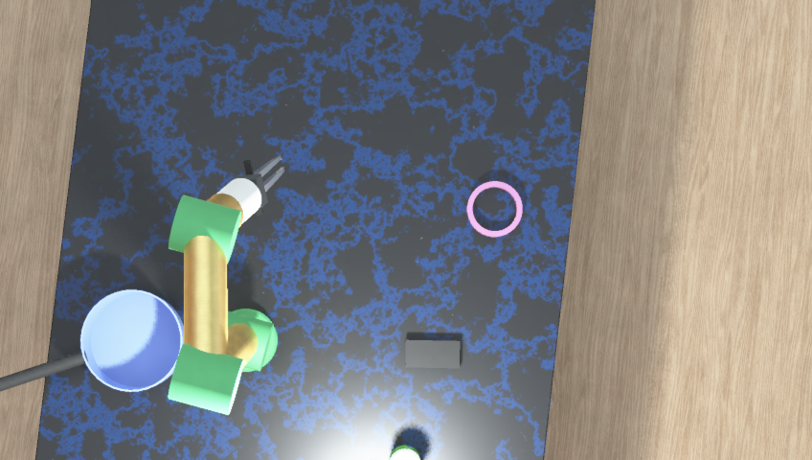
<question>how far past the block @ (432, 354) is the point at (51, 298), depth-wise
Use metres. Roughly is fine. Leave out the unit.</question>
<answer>0.7</answer>
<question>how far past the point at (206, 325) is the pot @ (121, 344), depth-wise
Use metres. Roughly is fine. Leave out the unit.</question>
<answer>0.7</answer>
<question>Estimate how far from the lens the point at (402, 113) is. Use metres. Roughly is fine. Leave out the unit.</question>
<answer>4.2</answer>
